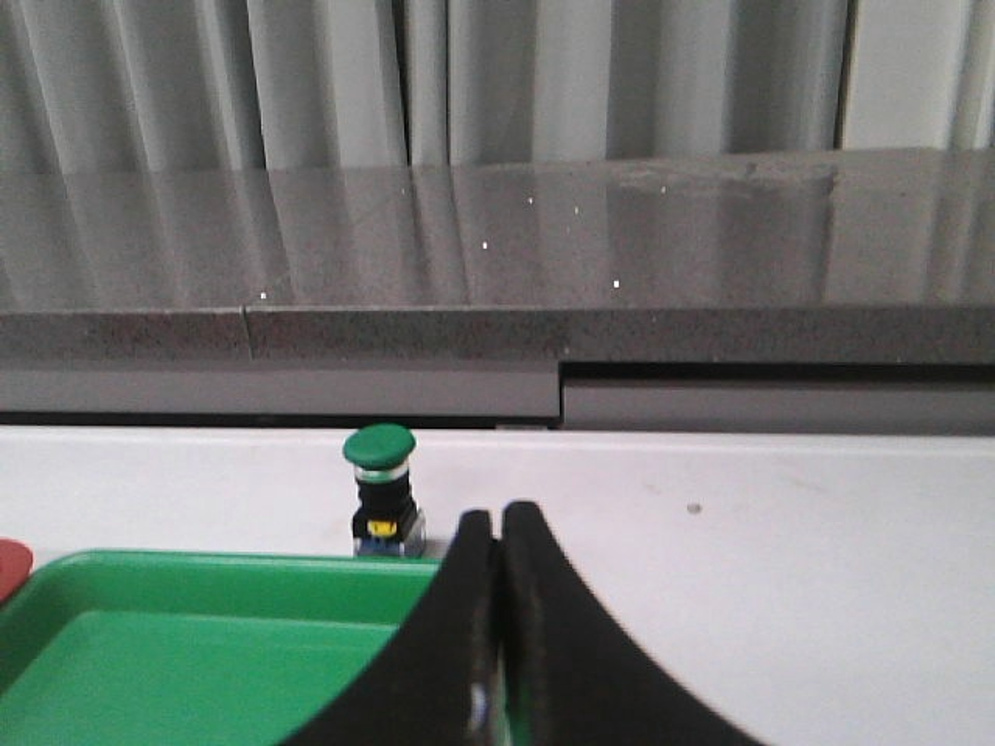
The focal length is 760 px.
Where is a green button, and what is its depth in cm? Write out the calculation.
Position in the image: (378, 446)
Opposite edges: (344, 446), (414, 446)
Apparent span = 414 - 344 = 70 px
Real span ≈ 3.6 cm
Distance = focal length · real span / apparent span = 760 · 3.6 / 70 = 39.1 cm
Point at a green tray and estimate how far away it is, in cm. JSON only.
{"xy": [129, 648], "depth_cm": 37.9}
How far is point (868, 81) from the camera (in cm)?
107.1
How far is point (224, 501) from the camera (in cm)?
50.0
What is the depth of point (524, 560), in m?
0.093
